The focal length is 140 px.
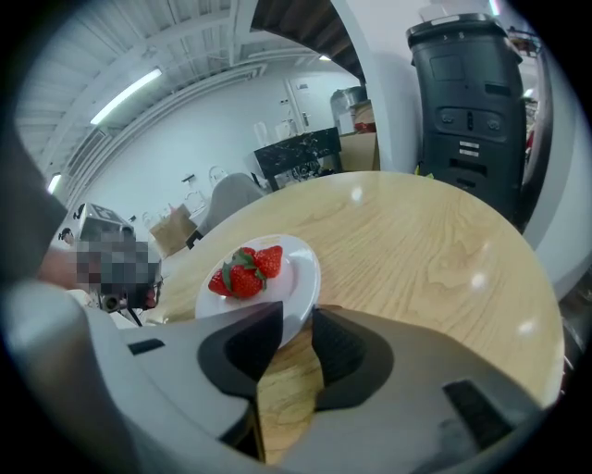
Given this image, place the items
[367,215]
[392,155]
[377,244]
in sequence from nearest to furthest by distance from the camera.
1. [377,244]
2. [367,215]
3. [392,155]

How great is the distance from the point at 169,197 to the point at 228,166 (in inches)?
54.55

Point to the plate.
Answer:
[299,277]

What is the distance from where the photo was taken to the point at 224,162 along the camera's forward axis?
243.9cm

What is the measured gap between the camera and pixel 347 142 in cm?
85.2

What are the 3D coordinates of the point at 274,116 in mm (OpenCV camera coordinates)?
(-452, -2441, 2402)

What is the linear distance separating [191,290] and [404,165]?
1.145m

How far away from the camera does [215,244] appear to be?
0.830 ft

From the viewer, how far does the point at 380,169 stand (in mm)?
763

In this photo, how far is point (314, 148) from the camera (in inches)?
26.30

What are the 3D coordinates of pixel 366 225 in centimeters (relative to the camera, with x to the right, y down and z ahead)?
(8.9, -0.9, 16.4)

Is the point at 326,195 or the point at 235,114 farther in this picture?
the point at 235,114

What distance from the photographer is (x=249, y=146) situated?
8.193ft

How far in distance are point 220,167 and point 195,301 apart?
3.022 metres

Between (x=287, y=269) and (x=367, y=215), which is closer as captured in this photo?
(x=287, y=269)

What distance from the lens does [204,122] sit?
194.5cm

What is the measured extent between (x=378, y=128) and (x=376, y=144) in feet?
0.332

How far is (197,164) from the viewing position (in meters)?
2.232
